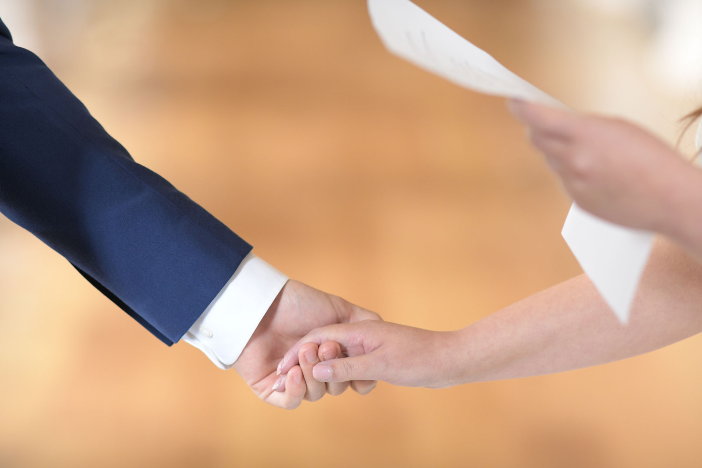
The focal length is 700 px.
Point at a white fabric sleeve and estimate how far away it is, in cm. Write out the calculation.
Pixel: (236, 312)
Opposite edges: (206, 354), (269, 265)
Size in the image = sqrt((269 - 206)^2 + (354 - 265)^2) = 109 px
Actual size ≈ 9.5 cm
Distance from the camera = focal length * actual size / size in the image = 700 * 9.5 / 109 = 61.0 cm
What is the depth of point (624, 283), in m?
0.356
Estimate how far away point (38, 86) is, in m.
0.570
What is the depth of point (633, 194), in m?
0.343
